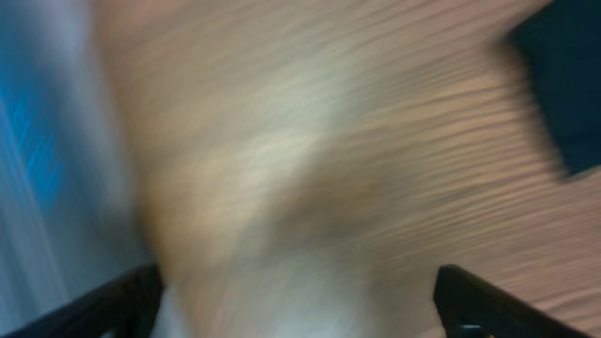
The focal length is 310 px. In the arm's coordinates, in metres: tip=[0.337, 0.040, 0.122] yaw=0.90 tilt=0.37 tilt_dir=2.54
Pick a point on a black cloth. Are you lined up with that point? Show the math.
Black cloth: at (556, 38)
Spot straight below the gripper: (303, 205)
Error right in the image ≈ 0.175 m
Error up in the image ≈ 0.119 m
Image right, in the arm's axes = (cos(yaw), sin(yaw)) = (cos(0.90), sin(0.90)) = (0.622, 0.783)
Image up, in the arm's axes = (-sin(yaw), cos(yaw)) = (-0.783, 0.622)
Move = error right × image right + error up × image up = 0.175 × (0.622, 0.783) + 0.119 × (-0.783, 0.622) = (0.016, 0.211) m
Goal = tip + move = (0.337, 0.040) + (0.016, 0.211) = (0.353, 0.251) m
Length of the move = √(0.016² + 0.211²) = 0.212 m
Lined up (within 0.02 m)? 0.212 ≥ 0.02, so no
